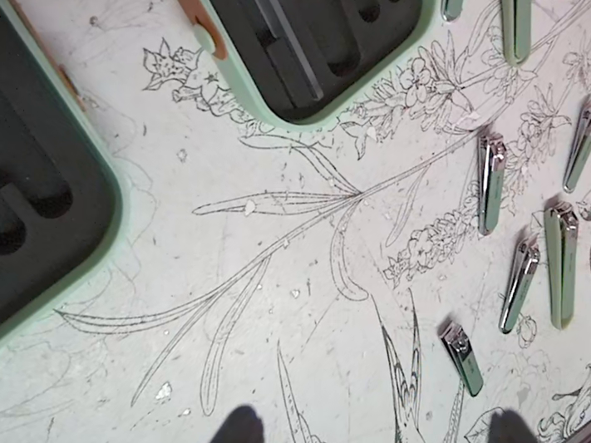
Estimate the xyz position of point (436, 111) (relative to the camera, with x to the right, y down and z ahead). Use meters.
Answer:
(0.075, -0.055, 0.286)

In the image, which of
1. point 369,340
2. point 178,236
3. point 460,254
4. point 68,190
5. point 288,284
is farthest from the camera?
point 460,254

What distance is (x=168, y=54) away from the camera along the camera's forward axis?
21.4 centimetres

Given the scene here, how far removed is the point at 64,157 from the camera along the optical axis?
0.639 feet

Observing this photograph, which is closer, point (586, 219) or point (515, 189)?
point (515, 189)

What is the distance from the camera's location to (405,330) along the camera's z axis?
31.0 centimetres

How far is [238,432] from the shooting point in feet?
0.312

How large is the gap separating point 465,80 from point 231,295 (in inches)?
6.30

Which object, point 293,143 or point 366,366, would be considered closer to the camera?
point 293,143

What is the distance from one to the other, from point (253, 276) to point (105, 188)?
0.077 meters

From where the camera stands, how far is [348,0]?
23.0cm

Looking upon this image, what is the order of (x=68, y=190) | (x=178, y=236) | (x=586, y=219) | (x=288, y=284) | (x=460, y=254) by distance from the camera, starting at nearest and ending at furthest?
(x=68, y=190) → (x=178, y=236) → (x=288, y=284) → (x=460, y=254) → (x=586, y=219)

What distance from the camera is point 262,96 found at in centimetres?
21.4

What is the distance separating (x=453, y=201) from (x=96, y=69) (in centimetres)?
19.3

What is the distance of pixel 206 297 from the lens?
24.7 cm

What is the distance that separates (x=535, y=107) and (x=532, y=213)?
0.212 ft

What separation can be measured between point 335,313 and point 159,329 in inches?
3.31

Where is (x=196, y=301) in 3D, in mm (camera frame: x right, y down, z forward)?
(-38, 28, 245)

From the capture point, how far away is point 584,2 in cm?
33.0

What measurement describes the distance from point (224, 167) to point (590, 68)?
265 millimetres

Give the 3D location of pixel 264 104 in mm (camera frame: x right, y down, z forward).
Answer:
(-11, -43, 215)

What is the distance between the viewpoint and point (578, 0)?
326 millimetres

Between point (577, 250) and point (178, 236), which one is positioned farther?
point (577, 250)
